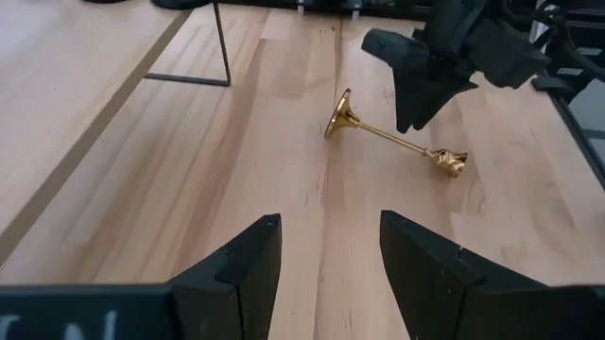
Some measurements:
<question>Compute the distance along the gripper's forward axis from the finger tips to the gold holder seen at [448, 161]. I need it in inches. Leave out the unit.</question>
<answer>9.5</answer>
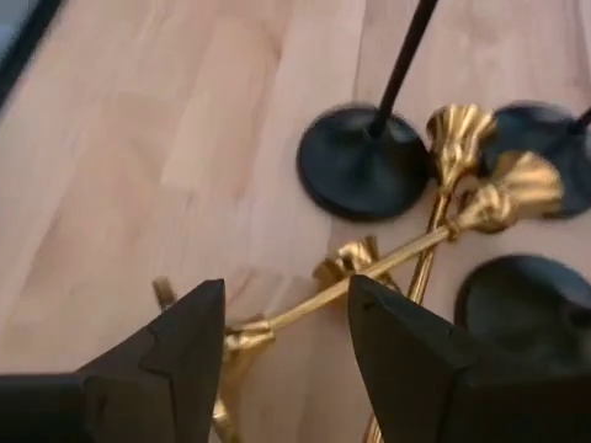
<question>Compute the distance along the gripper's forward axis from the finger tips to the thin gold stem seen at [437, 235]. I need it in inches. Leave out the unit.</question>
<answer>2.2</answer>
